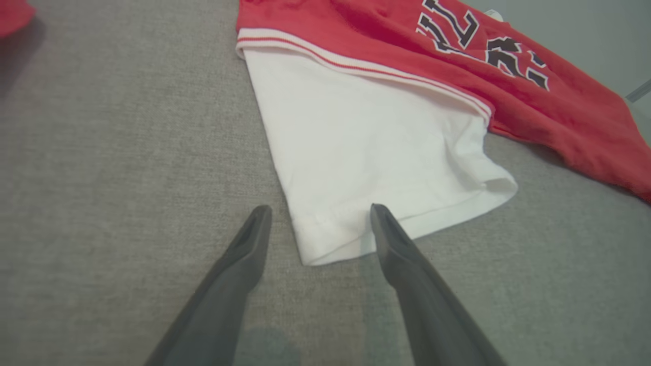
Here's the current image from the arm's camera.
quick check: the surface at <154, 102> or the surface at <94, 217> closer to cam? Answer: surface at <94, 217>
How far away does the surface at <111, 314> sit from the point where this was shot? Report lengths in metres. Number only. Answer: 0.077
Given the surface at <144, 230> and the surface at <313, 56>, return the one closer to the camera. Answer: surface at <144, 230>
